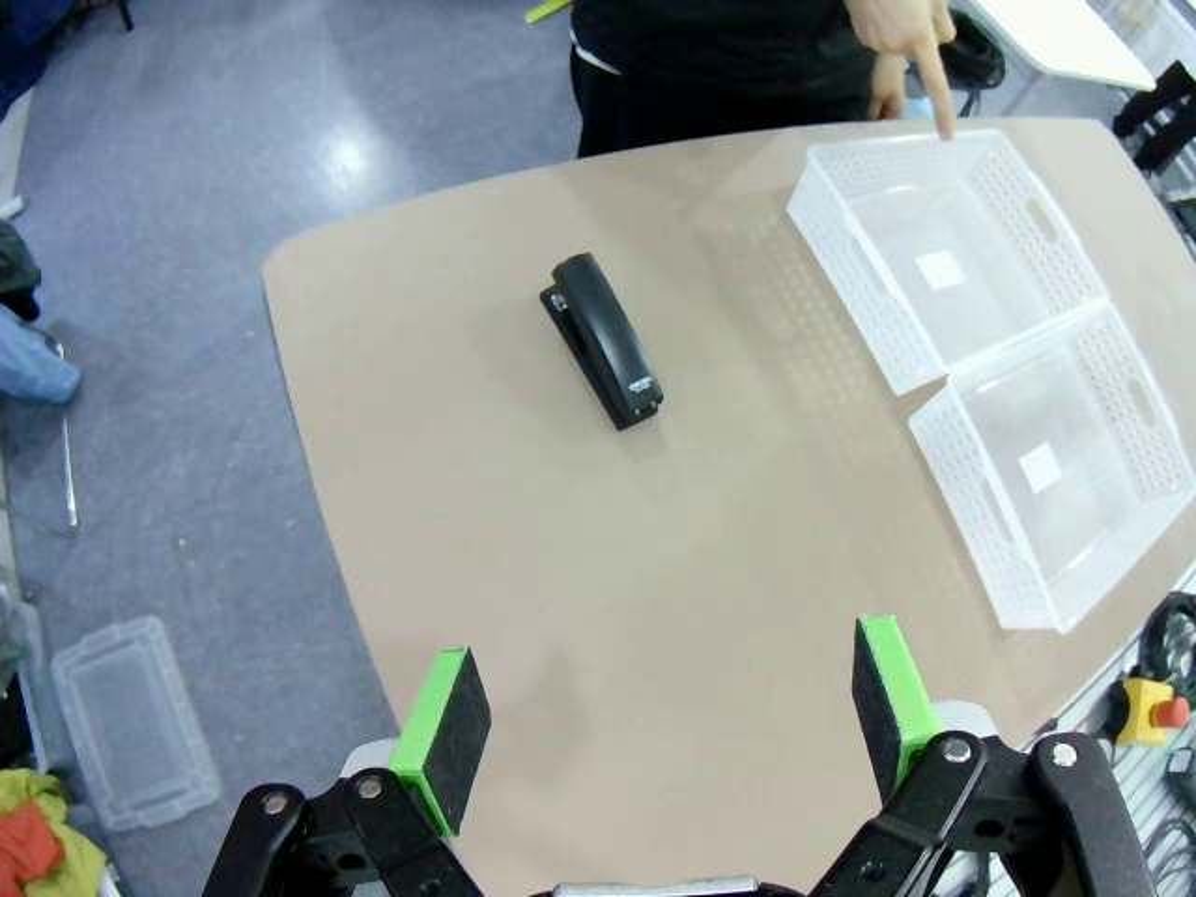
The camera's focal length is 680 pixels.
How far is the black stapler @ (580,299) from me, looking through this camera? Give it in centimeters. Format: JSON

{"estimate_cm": 43.6}

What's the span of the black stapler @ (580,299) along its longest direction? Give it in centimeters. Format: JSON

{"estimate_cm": 11.9}

